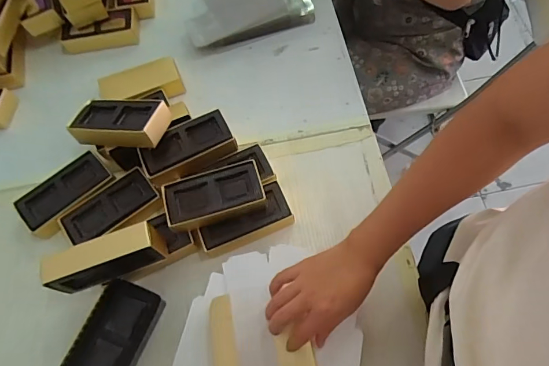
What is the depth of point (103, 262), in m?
0.435
